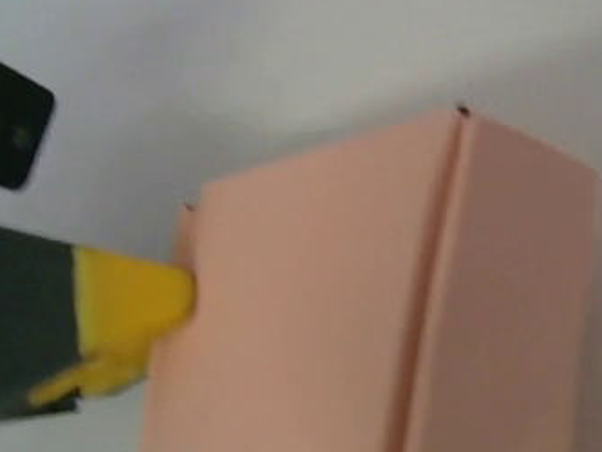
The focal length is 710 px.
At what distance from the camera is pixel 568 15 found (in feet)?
0.682

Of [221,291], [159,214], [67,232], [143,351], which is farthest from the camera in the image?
[67,232]

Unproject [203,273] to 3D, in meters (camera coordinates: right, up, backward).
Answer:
(-0.031, -0.016, -0.240)

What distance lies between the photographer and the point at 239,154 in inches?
12.31

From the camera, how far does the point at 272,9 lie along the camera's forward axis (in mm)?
321

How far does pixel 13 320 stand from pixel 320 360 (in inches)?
4.34

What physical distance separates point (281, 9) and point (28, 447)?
0.854 ft

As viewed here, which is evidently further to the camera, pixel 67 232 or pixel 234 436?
pixel 67 232

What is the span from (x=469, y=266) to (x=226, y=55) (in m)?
0.233

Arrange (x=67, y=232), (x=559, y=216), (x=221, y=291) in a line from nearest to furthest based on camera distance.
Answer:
(x=559, y=216), (x=221, y=291), (x=67, y=232)

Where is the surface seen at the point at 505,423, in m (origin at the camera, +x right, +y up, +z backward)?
(0.040, -0.039, -0.131)

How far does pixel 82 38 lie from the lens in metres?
0.457

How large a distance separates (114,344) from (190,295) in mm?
28

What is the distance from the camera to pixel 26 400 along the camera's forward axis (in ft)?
0.779

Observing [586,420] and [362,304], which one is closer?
[362,304]

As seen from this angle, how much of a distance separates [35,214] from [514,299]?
0.370 meters

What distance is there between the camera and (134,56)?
0.403 metres

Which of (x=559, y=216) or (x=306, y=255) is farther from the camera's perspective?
(x=306, y=255)

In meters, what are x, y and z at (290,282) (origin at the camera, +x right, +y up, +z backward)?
(-0.003, -0.015, -0.191)

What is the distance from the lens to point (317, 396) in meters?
0.166

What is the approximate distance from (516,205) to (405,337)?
3.5cm

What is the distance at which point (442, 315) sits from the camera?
5.17 inches

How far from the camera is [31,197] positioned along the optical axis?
45.7 centimetres
